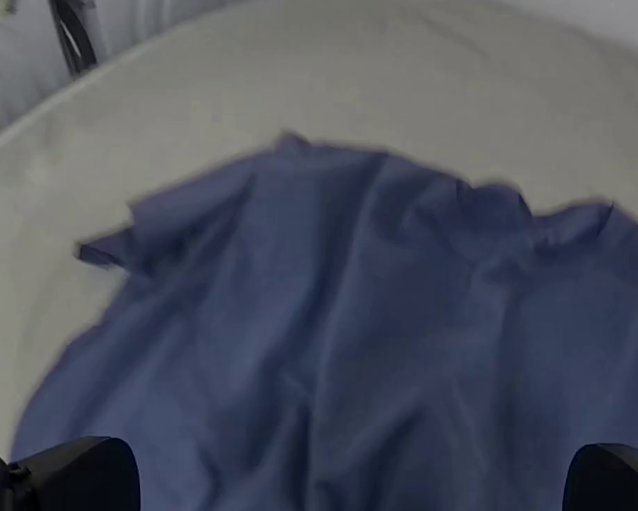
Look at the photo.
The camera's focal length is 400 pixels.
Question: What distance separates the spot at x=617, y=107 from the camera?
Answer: about 39.0 centimetres

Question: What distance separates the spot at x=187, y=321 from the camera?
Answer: about 21.8 centimetres

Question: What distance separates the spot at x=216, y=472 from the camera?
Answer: about 16.4 centimetres

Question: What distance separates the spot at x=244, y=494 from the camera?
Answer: about 15.6 centimetres

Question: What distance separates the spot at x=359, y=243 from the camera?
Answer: about 22.6 centimetres

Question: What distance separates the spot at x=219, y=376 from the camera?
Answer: about 19.5 centimetres

